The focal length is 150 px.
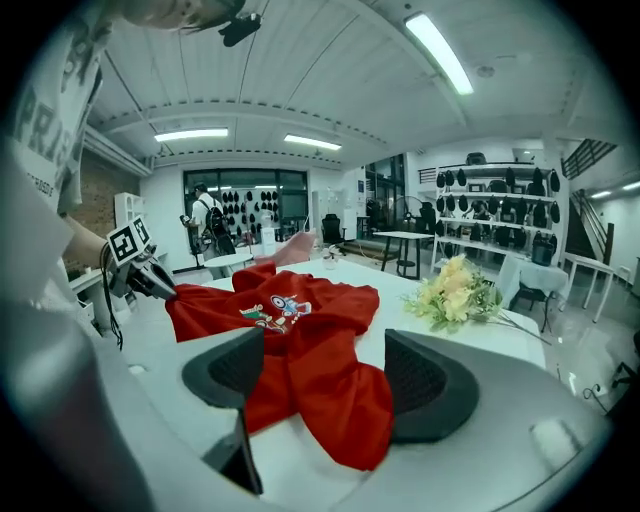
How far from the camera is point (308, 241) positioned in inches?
68.27

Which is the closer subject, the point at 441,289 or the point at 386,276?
the point at 441,289

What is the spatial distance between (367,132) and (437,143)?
1614 mm

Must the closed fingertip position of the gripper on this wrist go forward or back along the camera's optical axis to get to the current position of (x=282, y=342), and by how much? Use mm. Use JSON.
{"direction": "forward", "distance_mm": 96}

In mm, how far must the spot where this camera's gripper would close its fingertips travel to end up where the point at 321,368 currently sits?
84

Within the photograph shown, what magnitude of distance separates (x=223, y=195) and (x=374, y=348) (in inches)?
174.91

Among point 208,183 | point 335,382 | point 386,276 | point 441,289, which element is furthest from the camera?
point 208,183

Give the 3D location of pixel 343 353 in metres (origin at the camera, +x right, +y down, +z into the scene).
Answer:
(0.029, 0.118, 0.165)

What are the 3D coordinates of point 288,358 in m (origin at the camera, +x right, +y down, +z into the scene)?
(-0.040, 0.133, 0.175)

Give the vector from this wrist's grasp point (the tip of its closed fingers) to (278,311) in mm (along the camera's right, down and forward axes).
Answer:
(-80, 64, 200)

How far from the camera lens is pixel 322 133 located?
2570mm

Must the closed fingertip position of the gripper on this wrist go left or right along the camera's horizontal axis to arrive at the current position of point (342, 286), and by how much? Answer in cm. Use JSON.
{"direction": "right", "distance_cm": 6.7}

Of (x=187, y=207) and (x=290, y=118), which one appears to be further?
(x=187, y=207)

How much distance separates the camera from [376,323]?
0.875 ft

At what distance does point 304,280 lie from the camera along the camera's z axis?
427mm

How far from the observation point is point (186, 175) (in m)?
2.78

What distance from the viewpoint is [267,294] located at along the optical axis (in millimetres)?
329

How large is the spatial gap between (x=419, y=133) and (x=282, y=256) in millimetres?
3531

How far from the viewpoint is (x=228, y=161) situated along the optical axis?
3.09 metres

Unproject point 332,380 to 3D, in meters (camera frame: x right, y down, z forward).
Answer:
(0.014, 0.131, 0.134)

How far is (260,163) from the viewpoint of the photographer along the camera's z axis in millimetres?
3520

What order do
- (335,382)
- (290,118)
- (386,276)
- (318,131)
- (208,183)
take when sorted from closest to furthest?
1. (335,382)
2. (386,276)
3. (290,118)
4. (318,131)
5. (208,183)

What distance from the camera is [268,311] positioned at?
0.30m

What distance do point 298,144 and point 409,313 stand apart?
3944mm

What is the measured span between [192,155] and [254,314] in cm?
441.7

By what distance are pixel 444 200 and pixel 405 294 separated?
2.65m
